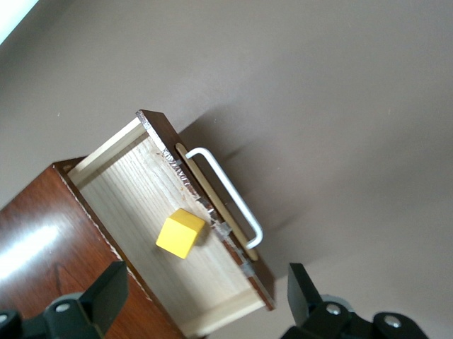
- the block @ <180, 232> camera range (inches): 15.7
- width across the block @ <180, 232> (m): 0.052
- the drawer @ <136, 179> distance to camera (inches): 17.8
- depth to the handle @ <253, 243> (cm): 39.8
